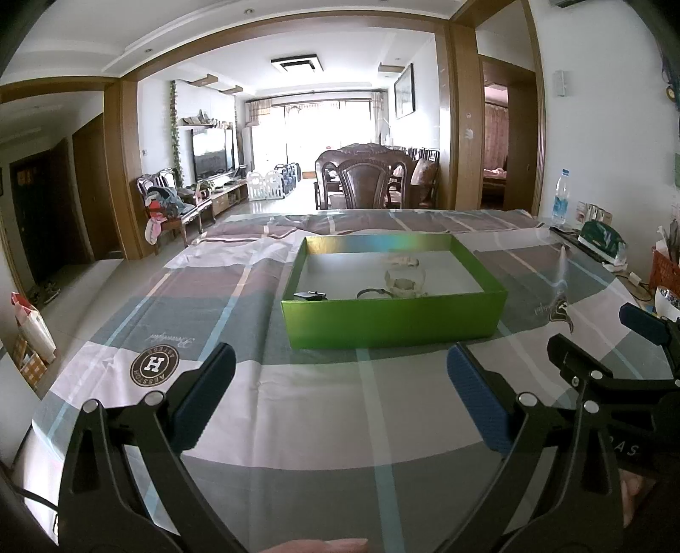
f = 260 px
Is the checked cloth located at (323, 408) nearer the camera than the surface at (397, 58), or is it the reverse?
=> The checked cloth located at (323, 408) sits closer.
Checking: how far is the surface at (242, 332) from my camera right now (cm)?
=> That's 34.3 cm.
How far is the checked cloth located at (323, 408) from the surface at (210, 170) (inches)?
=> That's roughly 196.2 in.
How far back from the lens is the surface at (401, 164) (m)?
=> The camera is 1.129 m from the surface at (401, 164).
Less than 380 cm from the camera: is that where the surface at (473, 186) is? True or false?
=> true
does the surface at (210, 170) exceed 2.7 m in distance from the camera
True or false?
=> true
